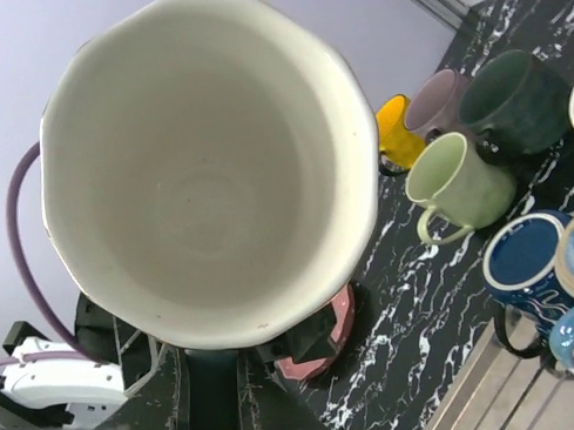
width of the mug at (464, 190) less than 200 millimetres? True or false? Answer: true
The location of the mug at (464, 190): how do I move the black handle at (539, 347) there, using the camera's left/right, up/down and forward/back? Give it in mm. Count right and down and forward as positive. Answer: [-25, -158, +83]
